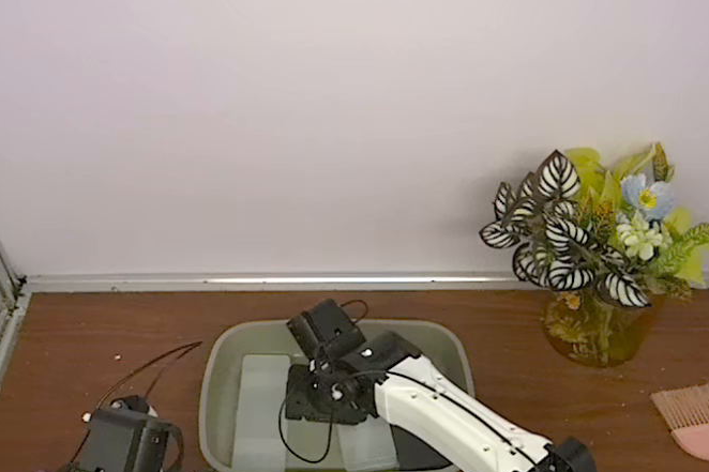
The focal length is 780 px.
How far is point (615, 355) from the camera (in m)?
1.12
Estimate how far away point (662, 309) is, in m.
1.07
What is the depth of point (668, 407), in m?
1.07
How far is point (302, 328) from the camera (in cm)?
86.3
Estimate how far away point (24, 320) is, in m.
1.21
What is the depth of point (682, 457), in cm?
103.3
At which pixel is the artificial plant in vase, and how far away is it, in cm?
(605, 244), 93.1 cm
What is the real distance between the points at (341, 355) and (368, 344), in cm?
3.3
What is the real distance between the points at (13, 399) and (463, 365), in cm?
63.8
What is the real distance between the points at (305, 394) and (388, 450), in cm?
13.6
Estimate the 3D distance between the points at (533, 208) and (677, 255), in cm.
18.0
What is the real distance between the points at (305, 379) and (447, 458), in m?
0.27
